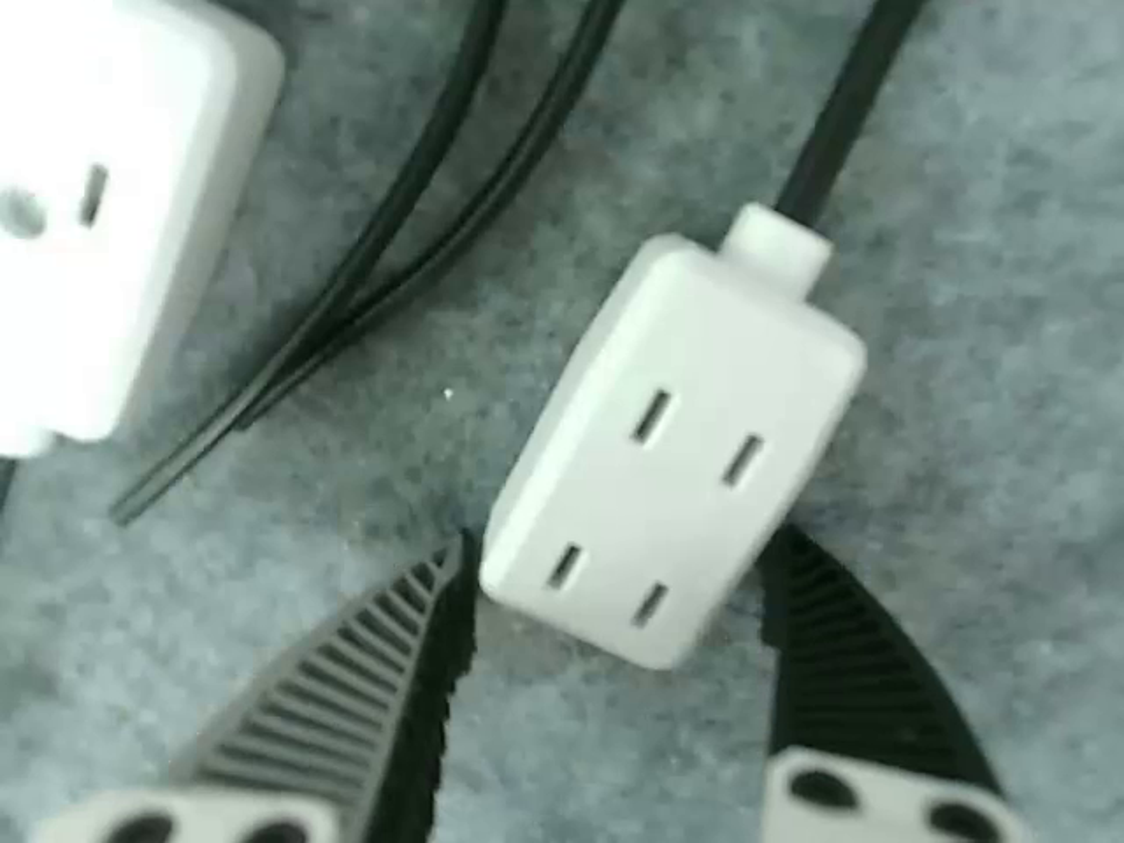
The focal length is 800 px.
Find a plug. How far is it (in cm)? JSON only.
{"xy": [692, 413], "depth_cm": 9.7}
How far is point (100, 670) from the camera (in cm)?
13.4
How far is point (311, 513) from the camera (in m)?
0.12
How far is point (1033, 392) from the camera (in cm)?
11.3
